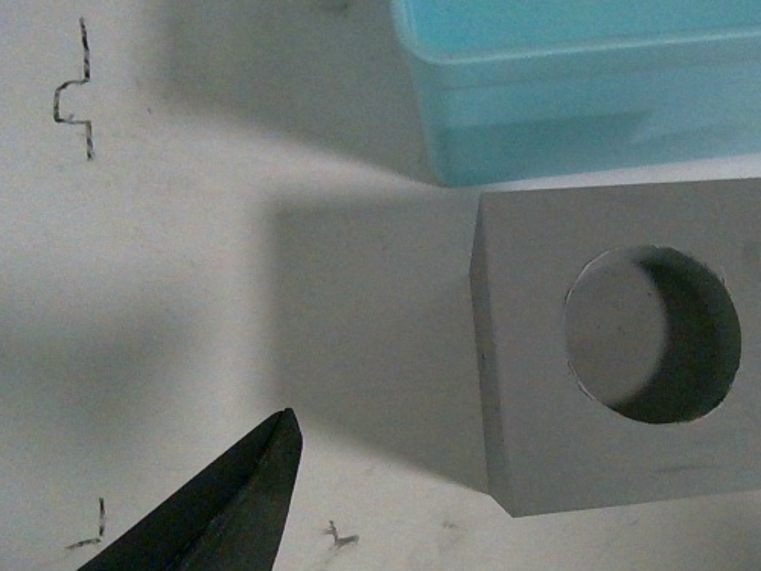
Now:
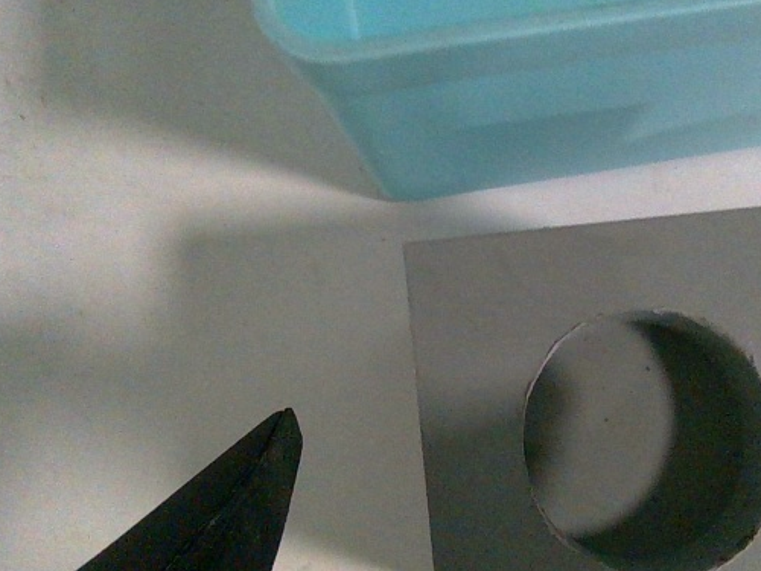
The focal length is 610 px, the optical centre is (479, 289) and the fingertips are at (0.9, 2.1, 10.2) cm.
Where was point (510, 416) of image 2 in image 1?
[555, 313]
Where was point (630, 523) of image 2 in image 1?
[637, 398]
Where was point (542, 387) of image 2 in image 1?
[575, 299]
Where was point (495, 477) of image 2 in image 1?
[545, 358]
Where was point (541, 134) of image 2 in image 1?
[570, 133]
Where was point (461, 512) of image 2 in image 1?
[524, 382]
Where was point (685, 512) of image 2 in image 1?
[675, 389]
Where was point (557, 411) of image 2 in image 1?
[585, 320]
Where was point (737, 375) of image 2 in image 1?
[712, 295]
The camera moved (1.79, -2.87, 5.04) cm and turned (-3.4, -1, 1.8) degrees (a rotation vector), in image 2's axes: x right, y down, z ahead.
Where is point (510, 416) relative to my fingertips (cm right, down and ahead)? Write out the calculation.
Match in image 1: (555, 313)
Lens distortion: small
Corrected for the turn = (555, 313) rotated by (3.4, 1, -1.8) degrees = (566, 274)
Shift in y = 274 − 416 = -142 px
Pixels from centre = 274 − 289 = -15 px
Depth = (focal length × move down − pixels from centre × move ahead) / shift = (610 × (-2.87) − (-15) × 5.04) / (-142) = (-1750.7 − (-75.6)) / (-142) = -1675.1 / (-142) = 11.8 cm
Right of the camera = (x − centre x) × depth / focal length = (510 − 479) × 11.8 / 610 = 0.6 cm
Down from the camera = (y − centre y) × depth / focal length = (416 − 289) × 11.8 / 610 = 2.5 cm
From the fingertips = (right, down, depth) − fingertips = (0.6, 2.5, 11.8) − (0.9, 2.1, 10.2) = (-0.3, 0.4, 1.6) cm
Would the fingertips close on that exact spot? maybe
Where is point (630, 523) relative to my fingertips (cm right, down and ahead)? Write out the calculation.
Match in image 1: (637, 398)
Lens distortion: small
Corrected for the turn = (637, 398) rotated by (3.4, 1, -1.8) degrees = (650, 356)
Shift in y = 356 − 523 = -167 px
Pixels from centre = 356 − 289 = 67 px
Depth = (focal length × move down − pixels from centre × move ahead) / shift = (610 × (-2.87) − 67 × 5.04) / (-167) = (-1750.7 − 337.68) / (-167) = -2088.38 / (-167) = 12.5 cm
Right of the camera = (x − centre x) × depth / focal length = (630 − 479) × 12.5 / 610 = 3.1 cm
Down from the camera = (y − centre y) × depth / focal length = (523 − 289) × 12.5 / 610 = 4.8 cm
From the fingertips = (right, down, depth) − fingertips = (3.1, 4.8, 12.5) − (0.9, 2.1, 10.2) = (2.2, 2.7, 2.3) cm
Would the fingertips close on that exact spot? no
